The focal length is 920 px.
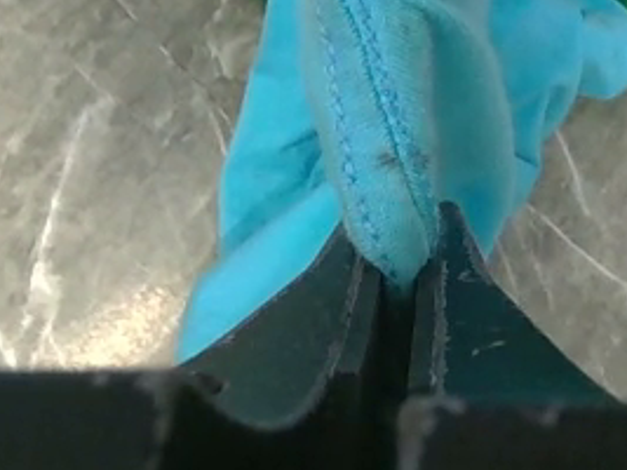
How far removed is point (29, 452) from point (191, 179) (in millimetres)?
424

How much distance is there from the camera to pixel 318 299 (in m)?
0.10

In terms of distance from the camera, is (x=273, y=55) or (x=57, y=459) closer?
(x=57, y=459)

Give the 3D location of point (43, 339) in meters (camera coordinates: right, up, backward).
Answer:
(-0.120, -0.045, -0.447)

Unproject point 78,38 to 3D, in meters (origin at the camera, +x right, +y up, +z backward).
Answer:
(-0.114, 0.097, -0.463)

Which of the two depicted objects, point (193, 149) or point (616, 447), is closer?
point (616, 447)

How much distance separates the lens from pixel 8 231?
1.482 ft

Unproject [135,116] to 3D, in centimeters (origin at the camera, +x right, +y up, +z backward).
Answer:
(-8.5, 5.8, -45.9)

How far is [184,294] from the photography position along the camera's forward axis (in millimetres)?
449

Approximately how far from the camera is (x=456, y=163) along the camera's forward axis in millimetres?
136

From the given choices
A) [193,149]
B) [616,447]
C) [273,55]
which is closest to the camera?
[616,447]

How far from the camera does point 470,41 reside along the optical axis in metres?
0.12

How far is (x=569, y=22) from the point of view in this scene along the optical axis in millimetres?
392

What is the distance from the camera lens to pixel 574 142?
0.46 m

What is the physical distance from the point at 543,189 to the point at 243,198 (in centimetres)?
14.9

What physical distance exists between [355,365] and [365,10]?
4.5 centimetres

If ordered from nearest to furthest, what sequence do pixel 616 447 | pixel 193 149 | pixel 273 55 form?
pixel 616 447, pixel 273 55, pixel 193 149

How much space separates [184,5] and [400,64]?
14.82 inches

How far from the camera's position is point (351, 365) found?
0.275ft

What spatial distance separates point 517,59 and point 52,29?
228 mm

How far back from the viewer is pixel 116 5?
46.5 centimetres

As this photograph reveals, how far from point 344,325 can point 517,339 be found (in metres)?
0.02
